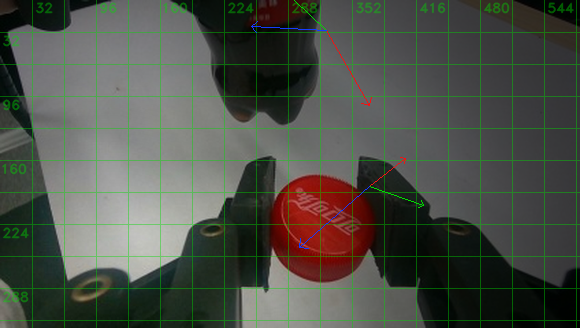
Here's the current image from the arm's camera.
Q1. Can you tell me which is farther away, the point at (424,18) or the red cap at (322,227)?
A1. point at (424,18)

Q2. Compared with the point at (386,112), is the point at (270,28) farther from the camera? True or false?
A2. False

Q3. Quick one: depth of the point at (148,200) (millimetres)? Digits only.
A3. 227

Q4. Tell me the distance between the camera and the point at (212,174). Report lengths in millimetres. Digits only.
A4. 238

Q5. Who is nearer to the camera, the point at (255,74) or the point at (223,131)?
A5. point at (255,74)

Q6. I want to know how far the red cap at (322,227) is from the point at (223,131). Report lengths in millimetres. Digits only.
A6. 201

